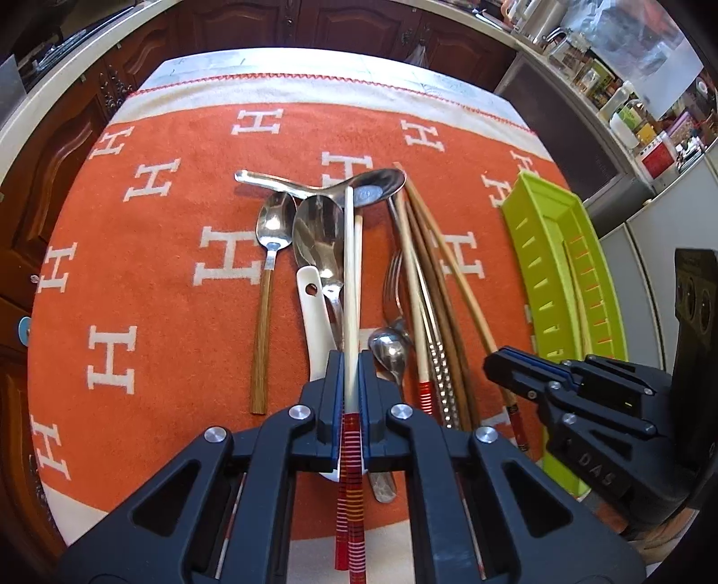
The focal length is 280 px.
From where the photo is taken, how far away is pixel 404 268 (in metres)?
0.189

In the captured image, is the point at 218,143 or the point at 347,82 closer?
the point at 218,143

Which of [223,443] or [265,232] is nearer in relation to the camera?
[223,443]

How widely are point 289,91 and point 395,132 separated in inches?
5.23

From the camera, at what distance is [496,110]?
37.4 centimetres

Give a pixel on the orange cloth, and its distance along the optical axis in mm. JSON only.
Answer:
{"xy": [148, 287], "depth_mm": 152}

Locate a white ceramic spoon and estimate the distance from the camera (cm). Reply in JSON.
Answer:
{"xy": [313, 324], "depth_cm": 15.4}

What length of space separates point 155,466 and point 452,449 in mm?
171

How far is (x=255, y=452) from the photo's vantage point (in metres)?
0.061

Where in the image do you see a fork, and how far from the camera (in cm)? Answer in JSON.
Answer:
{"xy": [395, 287], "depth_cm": 18.5}

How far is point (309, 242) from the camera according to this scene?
17.1 centimetres

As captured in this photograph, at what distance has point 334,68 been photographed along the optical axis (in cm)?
30.6

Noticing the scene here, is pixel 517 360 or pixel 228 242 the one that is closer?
pixel 517 360

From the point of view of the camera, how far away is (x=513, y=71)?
0.641m

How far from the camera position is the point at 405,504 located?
0.442ft

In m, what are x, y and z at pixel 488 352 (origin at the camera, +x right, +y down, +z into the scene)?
(0.089, 0.045, 0.159)

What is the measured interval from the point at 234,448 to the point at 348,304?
0.083 meters

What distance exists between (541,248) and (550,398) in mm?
147

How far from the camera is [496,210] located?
0.250 m

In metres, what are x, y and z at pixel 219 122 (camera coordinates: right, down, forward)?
(-0.131, -0.160, 0.219)
